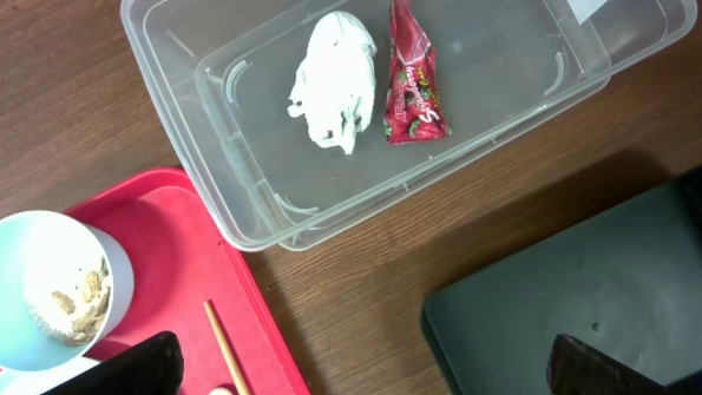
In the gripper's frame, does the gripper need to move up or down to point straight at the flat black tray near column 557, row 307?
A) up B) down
B)
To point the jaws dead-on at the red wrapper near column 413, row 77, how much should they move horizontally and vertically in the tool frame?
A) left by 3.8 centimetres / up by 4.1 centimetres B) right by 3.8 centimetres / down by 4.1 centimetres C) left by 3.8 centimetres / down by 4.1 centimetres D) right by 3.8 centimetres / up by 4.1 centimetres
D)
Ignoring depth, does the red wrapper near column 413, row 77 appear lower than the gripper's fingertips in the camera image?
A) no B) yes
A)
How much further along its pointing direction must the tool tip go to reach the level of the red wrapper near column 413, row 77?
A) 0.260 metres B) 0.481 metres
A)
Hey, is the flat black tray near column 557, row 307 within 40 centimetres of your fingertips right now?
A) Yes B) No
A)
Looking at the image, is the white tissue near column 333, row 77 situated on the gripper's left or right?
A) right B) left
B)
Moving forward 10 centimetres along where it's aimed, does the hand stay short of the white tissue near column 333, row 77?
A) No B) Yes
B)
